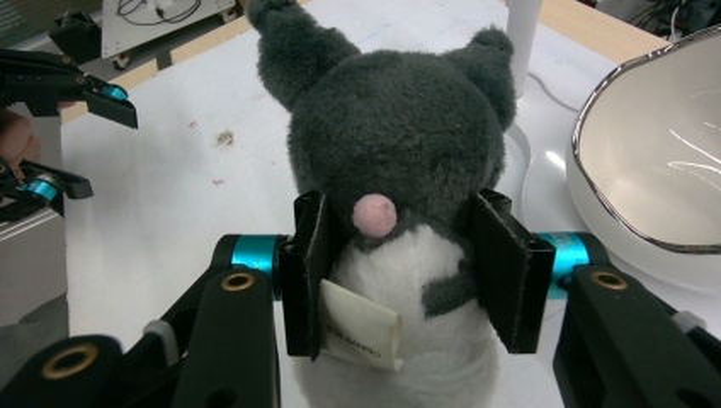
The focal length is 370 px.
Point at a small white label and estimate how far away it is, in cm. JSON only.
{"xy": [361, 325], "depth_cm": 7.5}
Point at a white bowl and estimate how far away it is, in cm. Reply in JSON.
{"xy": [645, 152], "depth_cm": 24.0}
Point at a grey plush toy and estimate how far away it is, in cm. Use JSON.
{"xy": [402, 119], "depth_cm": 8.1}
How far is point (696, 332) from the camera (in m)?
0.061
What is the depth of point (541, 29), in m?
0.371
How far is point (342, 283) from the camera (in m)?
0.087
